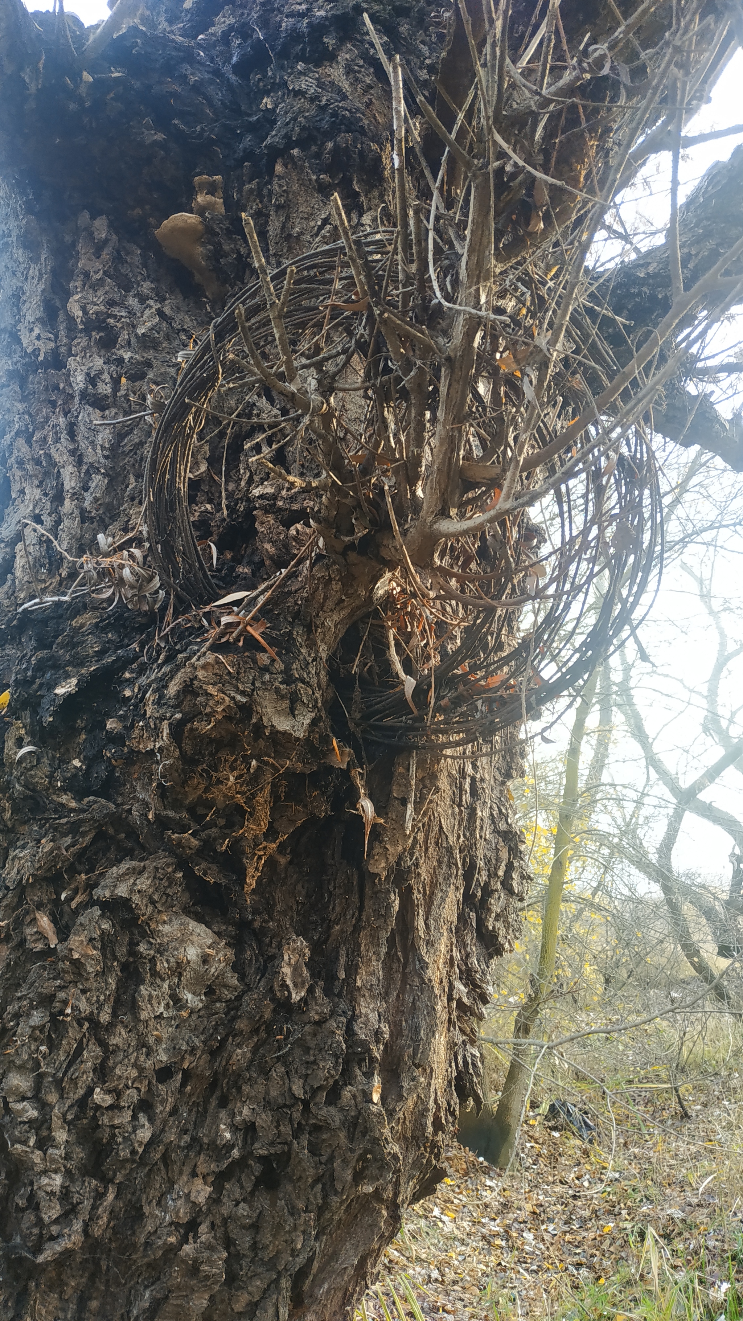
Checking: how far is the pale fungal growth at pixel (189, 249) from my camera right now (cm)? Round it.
100 cm
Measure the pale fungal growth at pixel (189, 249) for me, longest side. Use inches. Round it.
5 in
